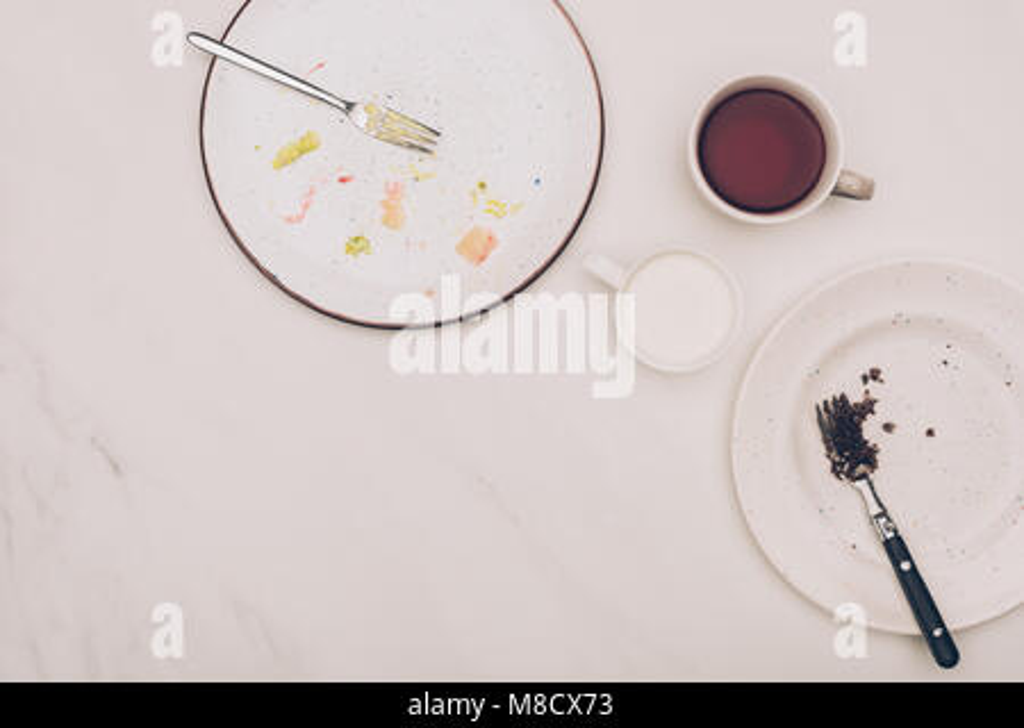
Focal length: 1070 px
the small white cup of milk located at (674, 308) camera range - 70.2 cm
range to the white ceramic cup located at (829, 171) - 66.9 cm
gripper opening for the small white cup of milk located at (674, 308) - 8.1 cm
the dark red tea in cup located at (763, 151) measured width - 8.2 cm
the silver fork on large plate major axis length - 17.7 cm
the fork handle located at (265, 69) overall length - 11.5 cm
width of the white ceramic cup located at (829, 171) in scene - 9.0 cm
